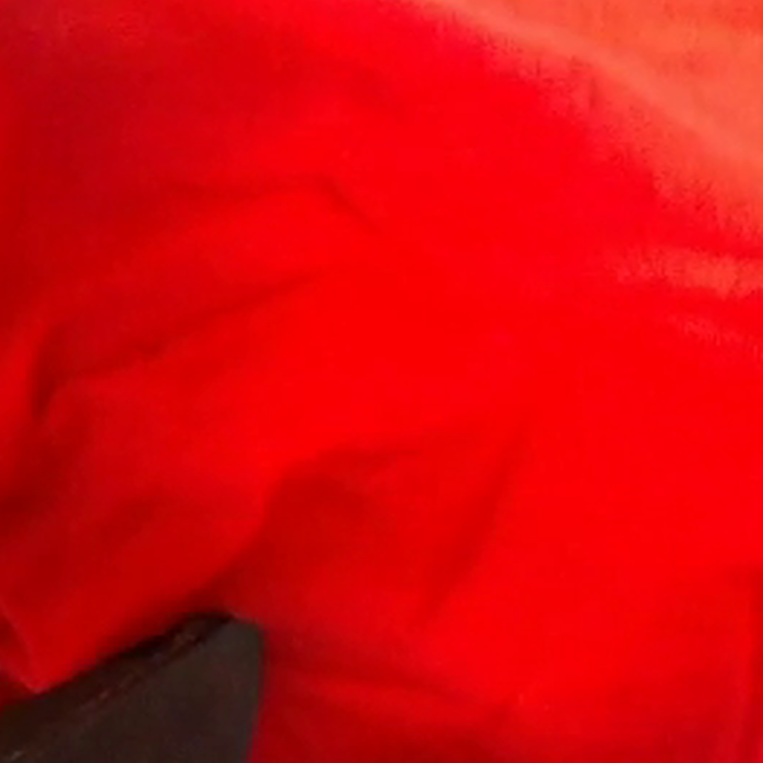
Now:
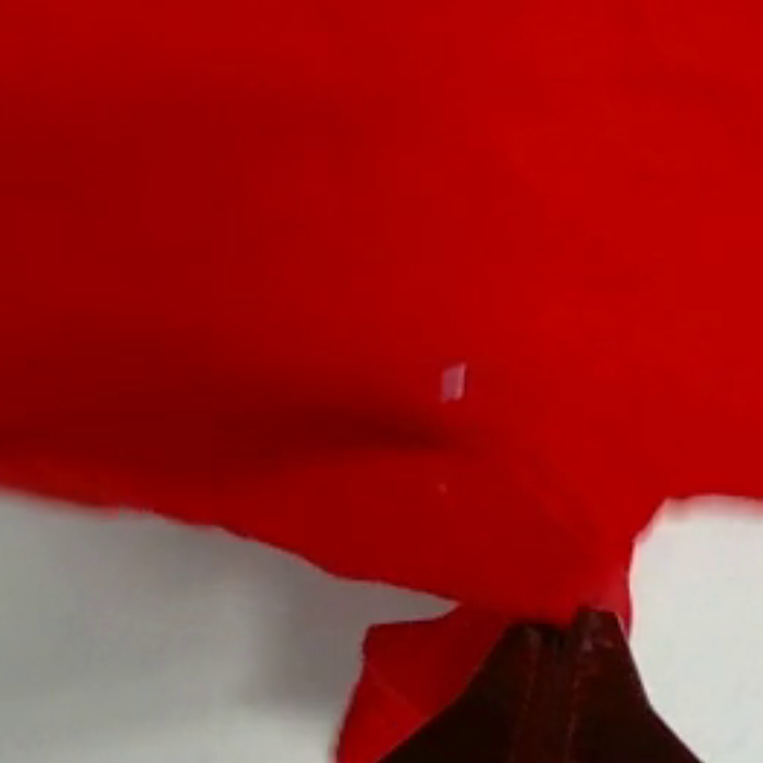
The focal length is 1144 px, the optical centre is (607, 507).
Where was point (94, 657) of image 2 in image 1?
out of view
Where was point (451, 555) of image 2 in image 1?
out of view
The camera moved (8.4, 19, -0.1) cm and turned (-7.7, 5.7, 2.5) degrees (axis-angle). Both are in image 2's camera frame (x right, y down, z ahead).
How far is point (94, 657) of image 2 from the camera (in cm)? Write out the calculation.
Match in image 1: out of view, so can't triangulate
Estimated depth ≈ 27.3 cm
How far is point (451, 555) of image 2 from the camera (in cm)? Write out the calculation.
Match in image 1: out of view, so can't triangulate
Estimated depth ≈ 28.5 cm
